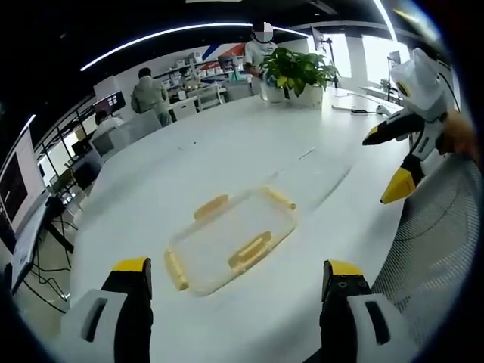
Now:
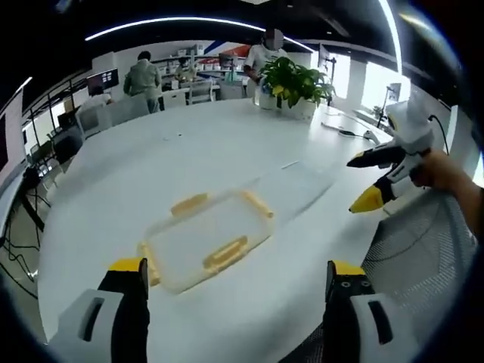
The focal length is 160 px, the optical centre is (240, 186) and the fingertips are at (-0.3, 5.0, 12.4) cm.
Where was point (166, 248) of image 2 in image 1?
[192, 252]
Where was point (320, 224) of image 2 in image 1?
[345, 210]
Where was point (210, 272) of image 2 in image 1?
[237, 271]
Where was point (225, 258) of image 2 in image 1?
[251, 255]
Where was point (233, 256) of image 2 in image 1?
[259, 253]
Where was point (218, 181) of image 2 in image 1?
[237, 181]
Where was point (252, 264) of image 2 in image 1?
[278, 258]
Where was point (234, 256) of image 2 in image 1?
[259, 253]
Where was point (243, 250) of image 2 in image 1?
[268, 246]
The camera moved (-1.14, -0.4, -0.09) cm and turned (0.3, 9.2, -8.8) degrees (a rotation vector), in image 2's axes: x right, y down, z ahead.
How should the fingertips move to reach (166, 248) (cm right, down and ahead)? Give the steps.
Match in image 1: (192, 252)
Lens distortion: too large to triangulate
Depth by eye ≈ 19.7 cm
Right of the camera ≈ -10.4 cm
Down from the camera ≈ 8.7 cm
Offset = (right, down, depth) - fingertips = (-10.4, 8.7, 19.7) - (-0.3, 5.0, 12.4) = (-10.1, 3.7, 7.3) cm
Between the fingers? no
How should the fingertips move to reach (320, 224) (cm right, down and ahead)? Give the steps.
Match in image 1: (345, 210)
Lens distortion: too large to triangulate
Depth by eye ≈ 23.5 cm
Right of the camera ≈ 13.2 cm
Down from the camera ≈ 6.3 cm
Offset = (right, down, depth) - fingertips = (13.2, 6.3, 23.5) - (-0.3, 5.0, 12.4) = (13.5, 1.3, 11.1) cm
Between the fingers? no
